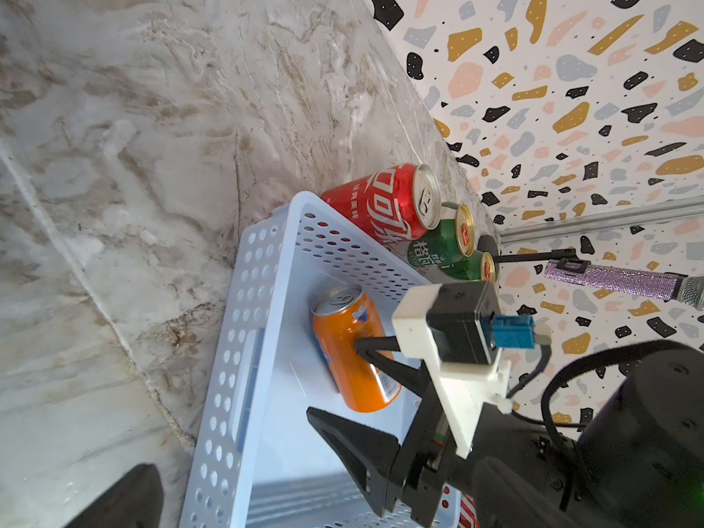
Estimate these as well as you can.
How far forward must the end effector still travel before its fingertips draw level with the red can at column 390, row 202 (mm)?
Approx. 216 millimeters

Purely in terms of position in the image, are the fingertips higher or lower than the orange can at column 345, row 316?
Lower

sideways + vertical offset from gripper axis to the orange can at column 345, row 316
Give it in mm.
Right 26 millimeters / down 59 millimeters

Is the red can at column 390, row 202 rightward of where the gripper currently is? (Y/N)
Y

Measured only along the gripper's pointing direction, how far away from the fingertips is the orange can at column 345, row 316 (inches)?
Approx. 7.3 inches

